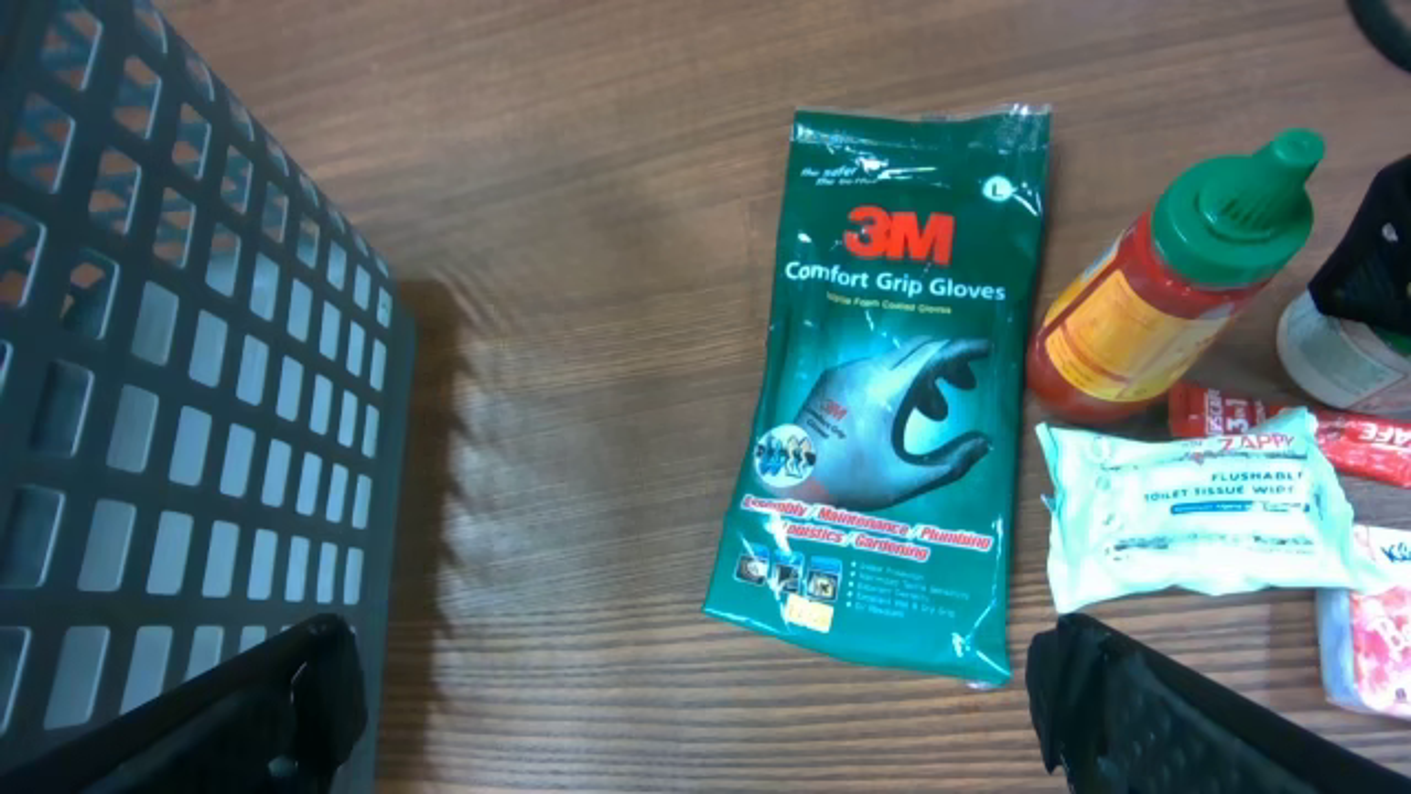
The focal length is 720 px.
How wide should I open the fingers to get around the bottle at (1134,320)?

I'd put it at 4.6 cm.

Which is the more distant of the bottle at (1134,320) and the green ribbed lid at (1231,219)?

The more distant is the bottle.

Along the viewing direction, how far away is the white packet at (1213,517)?

About 29.7 cm.

